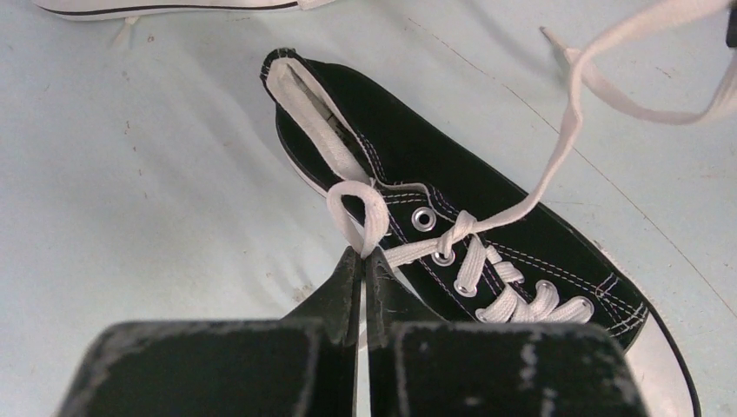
Checking the surface at x=400, y=198 against the surface at x=308, y=54, the farther from the camera turns out to be the surface at x=308, y=54.
The real-world distance between the surface at x=82, y=340 and the surface at x=400, y=198 is approximately 21 cm.
From the lens, the surface at x=102, y=56 is about 24 cm away.
The distance between the lens and the surface at x=97, y=35 is 24 cm.
In this image, the depth of the surface at x=516, y=125 is roughly 22 cm.
From the look of it, the surface at x=402, y=151 is 18 cm from the camera.
A string stretched from the surface at x=308, y=54 to the surface at x=402, y=151 would measure 10 cm.
The z-distance from the camera to the surface at x=82, y=340 is 22 cm.
